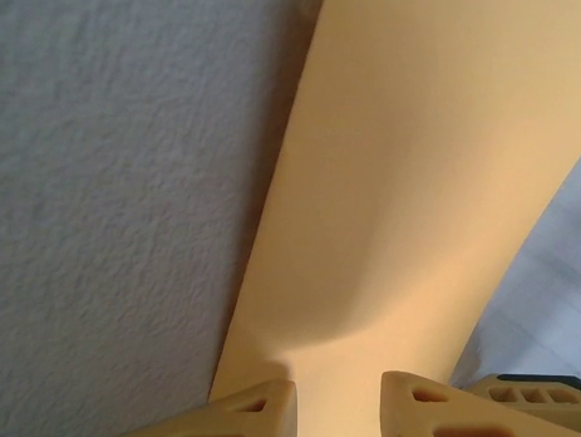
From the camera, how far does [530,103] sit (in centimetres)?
9.2

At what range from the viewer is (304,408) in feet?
0.331

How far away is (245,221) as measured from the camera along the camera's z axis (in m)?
0.063

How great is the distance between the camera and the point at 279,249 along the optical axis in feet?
0.224

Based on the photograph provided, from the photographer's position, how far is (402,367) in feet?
0.416

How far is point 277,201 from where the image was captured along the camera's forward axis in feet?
0.207

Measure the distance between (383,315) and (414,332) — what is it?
2.2 cm

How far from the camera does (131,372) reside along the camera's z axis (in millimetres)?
65

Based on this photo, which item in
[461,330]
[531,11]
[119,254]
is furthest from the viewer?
[461,330]

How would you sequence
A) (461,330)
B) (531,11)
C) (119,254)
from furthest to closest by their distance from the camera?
1. (461,330)
2. (531,11)
3. (119,254)

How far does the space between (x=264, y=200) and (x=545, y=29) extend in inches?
2.31

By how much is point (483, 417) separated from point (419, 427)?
0.033 ft

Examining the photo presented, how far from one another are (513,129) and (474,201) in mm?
16

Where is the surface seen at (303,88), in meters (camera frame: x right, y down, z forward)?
(0.001, -0.015, 0.056)

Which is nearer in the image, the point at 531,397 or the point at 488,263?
the point at 488,263

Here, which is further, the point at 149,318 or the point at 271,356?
the point at 271,356

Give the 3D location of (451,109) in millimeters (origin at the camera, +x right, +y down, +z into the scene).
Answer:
(26, -17, 76)

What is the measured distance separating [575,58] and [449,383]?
122mm

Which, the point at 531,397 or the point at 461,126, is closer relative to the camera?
the point at 461,126

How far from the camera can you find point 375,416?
0.446 feet

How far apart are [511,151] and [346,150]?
5.1cm

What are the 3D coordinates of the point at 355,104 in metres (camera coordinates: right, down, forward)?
(0.008, -0.014, 0.062)

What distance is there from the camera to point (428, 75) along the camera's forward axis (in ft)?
0.221
